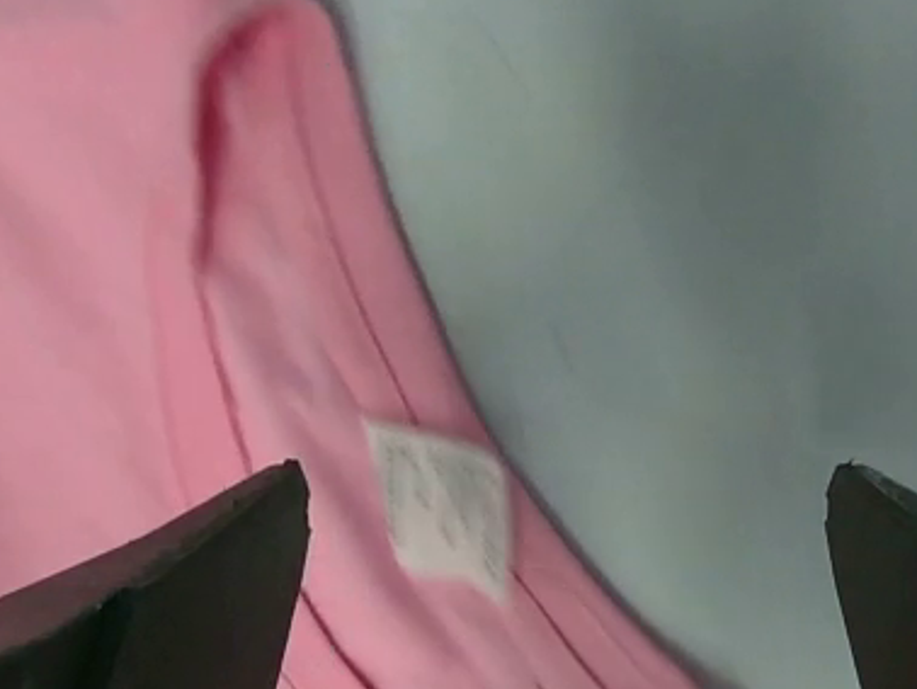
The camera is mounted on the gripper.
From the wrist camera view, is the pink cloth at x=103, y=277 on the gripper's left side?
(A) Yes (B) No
A
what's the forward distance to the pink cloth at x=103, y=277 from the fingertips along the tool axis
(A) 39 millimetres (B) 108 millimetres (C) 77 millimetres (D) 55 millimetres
C
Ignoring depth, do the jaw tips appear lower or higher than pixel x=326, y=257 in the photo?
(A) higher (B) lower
B
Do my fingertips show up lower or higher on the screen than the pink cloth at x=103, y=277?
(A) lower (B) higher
A
